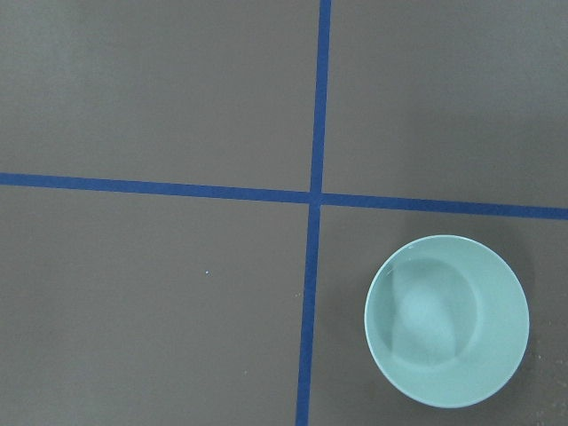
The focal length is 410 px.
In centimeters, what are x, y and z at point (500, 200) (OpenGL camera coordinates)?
(14.7, 1.0, -28.0)

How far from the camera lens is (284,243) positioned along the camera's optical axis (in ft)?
0.890

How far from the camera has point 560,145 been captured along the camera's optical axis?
0.283 metres

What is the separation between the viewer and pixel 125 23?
11.07 inches

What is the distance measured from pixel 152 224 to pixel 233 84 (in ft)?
0.354

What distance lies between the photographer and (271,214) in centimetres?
27.1

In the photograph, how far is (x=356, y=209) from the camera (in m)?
0.276

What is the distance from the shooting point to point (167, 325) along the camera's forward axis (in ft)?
0.891

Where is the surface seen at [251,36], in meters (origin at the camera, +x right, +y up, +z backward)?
(-0.022, 0.120, -0.278)

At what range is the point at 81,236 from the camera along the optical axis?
0.899ft

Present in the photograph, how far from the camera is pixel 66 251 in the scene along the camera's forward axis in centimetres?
27.4

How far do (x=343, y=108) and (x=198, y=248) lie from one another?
13.5 centimetres

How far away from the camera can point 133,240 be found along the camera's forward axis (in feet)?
0.894

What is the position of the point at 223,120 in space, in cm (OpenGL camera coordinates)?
(-4.0, 6.3, -27.4)

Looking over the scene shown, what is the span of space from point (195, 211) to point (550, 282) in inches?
9.60

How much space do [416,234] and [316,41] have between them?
0.148 metres

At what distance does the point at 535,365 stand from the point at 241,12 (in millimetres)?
311

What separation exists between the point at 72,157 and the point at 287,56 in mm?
160
